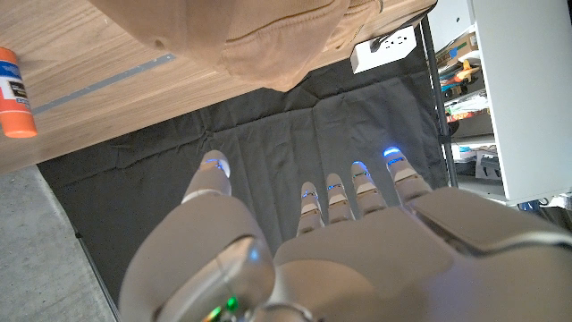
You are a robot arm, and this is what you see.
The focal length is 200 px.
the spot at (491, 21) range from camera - 1.136m
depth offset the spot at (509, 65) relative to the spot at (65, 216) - 0.267m
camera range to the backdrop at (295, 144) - 0.710m
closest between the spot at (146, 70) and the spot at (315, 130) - the spot at (146, 70)
